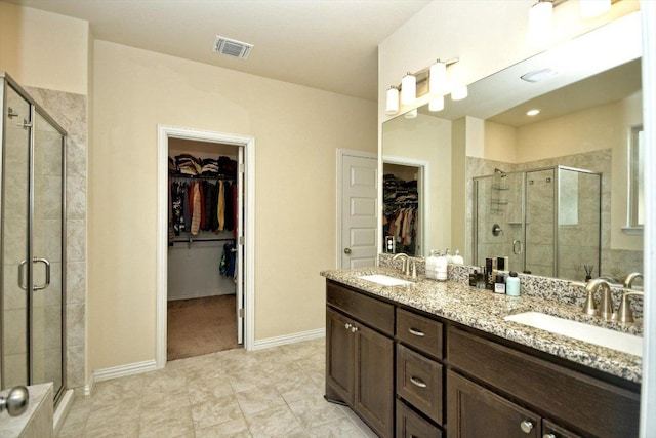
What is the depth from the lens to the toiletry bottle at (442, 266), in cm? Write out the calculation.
Edge pixels: (441, 251), (440, 281)
True size across the view ≈ 18.1 cm
Size in the image = sqrt((441 - 440)^2 + (281 - 251)^2) = 30 px
Focal length ≈ 330 px
Distance = focal length * true size / size in the image = 330 * 18.1 / 30 = 199.1 cm
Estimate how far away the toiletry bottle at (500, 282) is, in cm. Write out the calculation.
Edge pixels: (500, 271), (499, 293)
True size across the view ≈ 11.2 cm
Size in the image = sqrt((500 - 499)^2 + (293 - 271)^2) = 22 px
Distance = focal length * true size / size in the image = 330 * 11.2 / 22 = 168.0 cm
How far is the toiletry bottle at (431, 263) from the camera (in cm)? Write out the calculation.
Edge pixels: (431, 250), (430, 279)
True size across the view ≈ 18.3 cm
Size in the image = sqrt((431 - 430)^2 + (279 - 250)^2) = 29 px
Distance = focal length * true size / size in the image = 330 * 18.3 / 29 = 208.2 cm
